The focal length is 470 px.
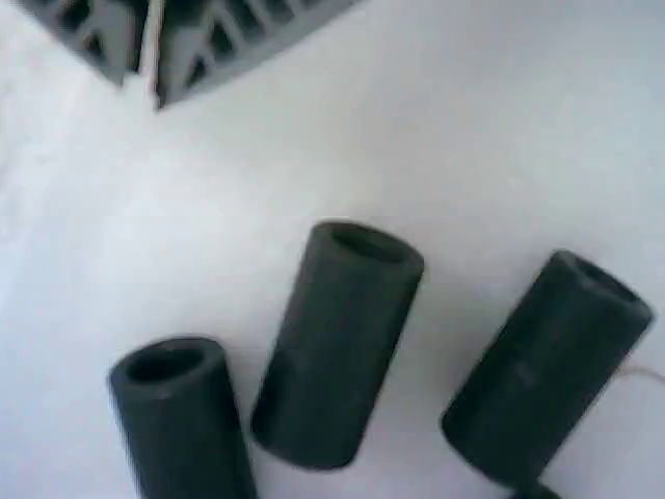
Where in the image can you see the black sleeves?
(338,359)

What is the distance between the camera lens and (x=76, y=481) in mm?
145
